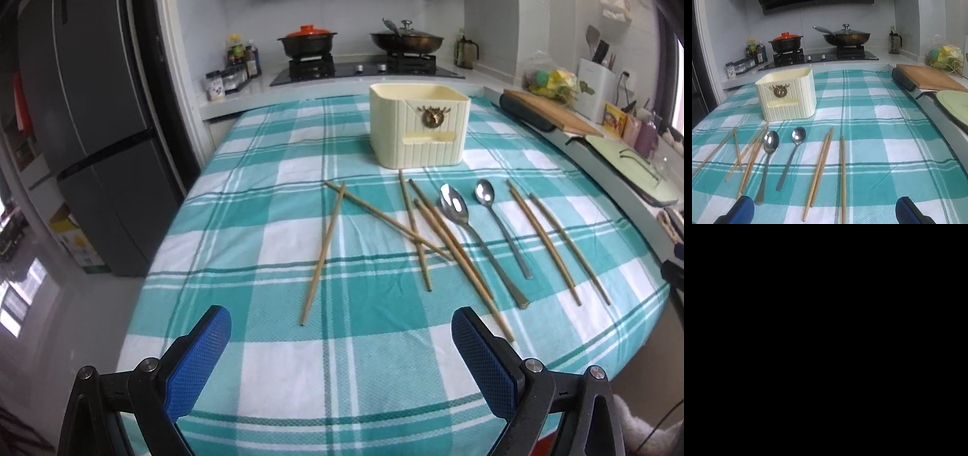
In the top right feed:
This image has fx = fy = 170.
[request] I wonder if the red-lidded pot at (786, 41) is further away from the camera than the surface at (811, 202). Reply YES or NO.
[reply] YES
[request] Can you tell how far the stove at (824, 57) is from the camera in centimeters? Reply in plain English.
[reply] 102.0 centimeters, roughly.
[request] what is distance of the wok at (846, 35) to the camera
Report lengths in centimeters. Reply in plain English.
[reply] It's roughly 99.3 centimeters from the lens.
